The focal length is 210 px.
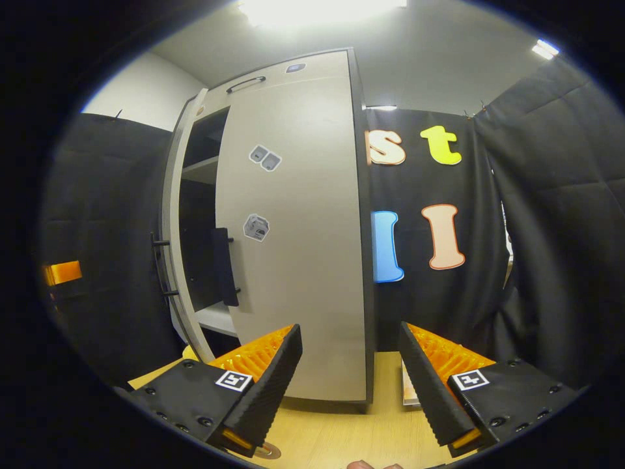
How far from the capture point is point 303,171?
0.31m

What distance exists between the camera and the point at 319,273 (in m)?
0.31

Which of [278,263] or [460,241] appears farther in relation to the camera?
[460,241]

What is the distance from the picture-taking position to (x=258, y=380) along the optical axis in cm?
7.2

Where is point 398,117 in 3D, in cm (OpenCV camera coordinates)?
(40.0, -68.4, 82.2)

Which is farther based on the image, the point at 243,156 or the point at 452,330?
the point at 452,330

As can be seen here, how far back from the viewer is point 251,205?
1.094ft

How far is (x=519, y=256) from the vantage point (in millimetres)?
503

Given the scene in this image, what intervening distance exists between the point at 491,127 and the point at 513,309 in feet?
3.12

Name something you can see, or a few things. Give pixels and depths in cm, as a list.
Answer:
- cabinet (284,222): 32.0 cm

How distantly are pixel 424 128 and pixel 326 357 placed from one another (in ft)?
3.68

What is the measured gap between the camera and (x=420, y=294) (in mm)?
732

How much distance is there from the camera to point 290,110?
311 millimetres

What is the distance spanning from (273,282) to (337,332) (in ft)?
0.47

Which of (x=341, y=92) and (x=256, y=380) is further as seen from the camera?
(x=341, y=92)

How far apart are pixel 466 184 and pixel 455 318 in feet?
2.30

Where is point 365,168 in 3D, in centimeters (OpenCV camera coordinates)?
(7.5, -11.2, 28.3)

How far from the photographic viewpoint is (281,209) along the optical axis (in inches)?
12.59
